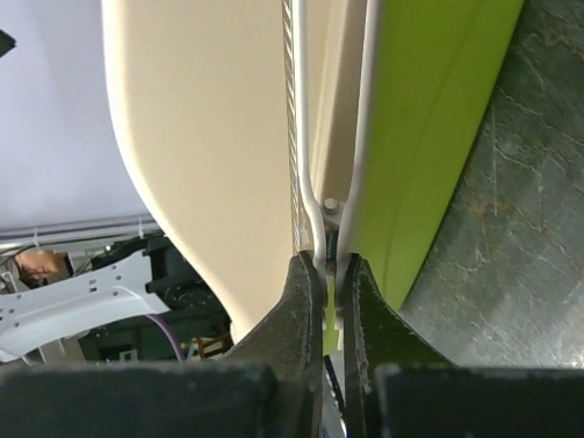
### From the camera, how far is the spot at (322,271)?
(A) 5.0 in
(B) 1.1 in
(C) 2.3 in
A

### Would you say the spot at (329,119) sits under 10 in away from the camera?
(A) Yes
(B) No
A

### How far is the spot at (327,113) from where the picture was taken?
(A) 17.3 in
(B) 5.4 in
(C) 31.1 in
(D) 9.6 in
B

### Farther one, the spot at (484,137) or the spot at (174,409)?
(A) the spot at (484,137)
(B) the spot at (174,409)
A

### If I'm looking through this camera, how far away is the spot at (484,302)?
(A) 16.8 in
(B) 8.8 in
B

### Estimate how far the spot at (484,137) lies from the spot at (484,302) in the physical scene.
(A) 5.9 in
(B) 11.6 in
(C) 3.0 in
C

### Roughly how far is the spot at (145,1) from the spot at (327,113) in the actual scene?
(A) 2.4 in
(B) 1.3 in
A

### What's the camera's distance to the spot at (145,1)?
(A) 8.1 in
(B) 5.6 in
B

